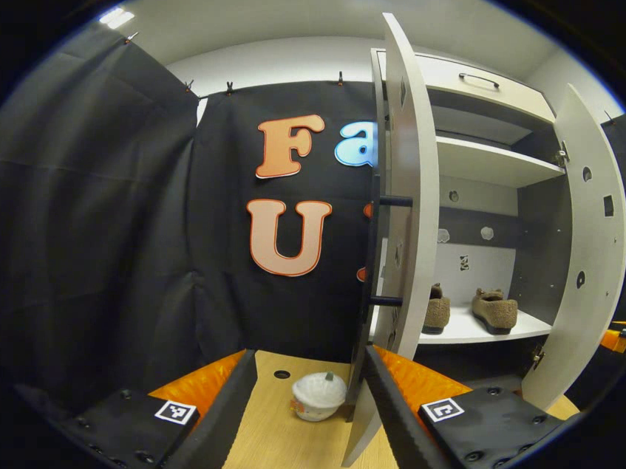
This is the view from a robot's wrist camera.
Relative to the camera, the spot at <318, 84> sits at a depth of 947 mm.
Relative to the camera, the spot at <357, 252> sits at a depth of 885 mm.
Relative to the camera, the spot at <329, 133> sits at a depth of 919 mm.
Relative to the camera, the spot at <471, 366> sits at a depth of 488 mm.
Relative to the camera, the spot at <282, 279> sits at a depth of 941 mm.
Relative to the camera, the spot at <155, 372> sits at a depth of 636 mm.
In camera coordinates, the spot at <273, 143> has a depth of 961 mm.
The spot at <273, 143> and the spot at <282, 279> are 666 mm apart.
